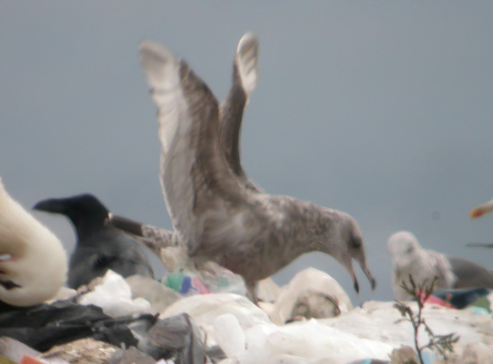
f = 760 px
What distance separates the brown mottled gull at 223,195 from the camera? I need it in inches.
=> About 61.5 in.
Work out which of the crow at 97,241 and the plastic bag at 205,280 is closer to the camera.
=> The plastic bag.
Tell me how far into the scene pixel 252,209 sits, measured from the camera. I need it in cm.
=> About 159.1 cm.
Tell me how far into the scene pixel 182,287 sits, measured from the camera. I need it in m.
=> About 1.334 m.
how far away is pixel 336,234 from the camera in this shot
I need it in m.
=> About 1.735 m.
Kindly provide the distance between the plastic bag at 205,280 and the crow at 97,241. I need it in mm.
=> About 363 mm.
